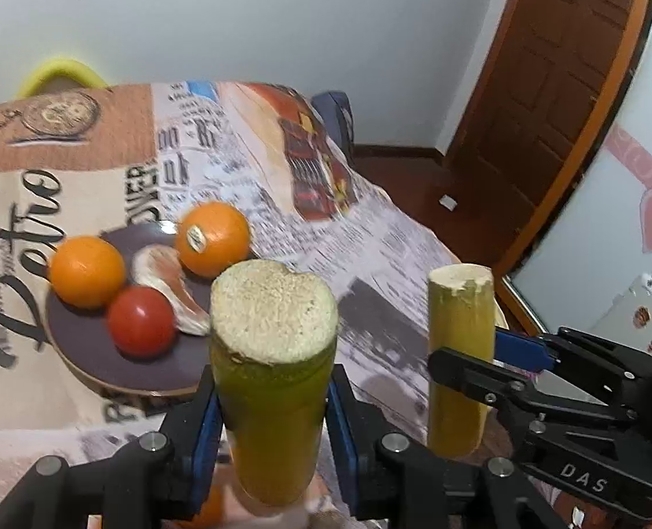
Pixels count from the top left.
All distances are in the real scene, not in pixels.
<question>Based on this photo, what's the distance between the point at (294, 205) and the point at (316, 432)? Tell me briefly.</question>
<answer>33.7 cm</answer>
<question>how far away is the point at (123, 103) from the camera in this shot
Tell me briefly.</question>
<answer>46.3 cm or so.</answer>
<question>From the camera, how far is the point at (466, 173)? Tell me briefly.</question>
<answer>Estimated at 205.8 cm.</answer>
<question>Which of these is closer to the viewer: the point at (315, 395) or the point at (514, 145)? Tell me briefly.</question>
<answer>The point at (315, 395), by the look of it.</answer>
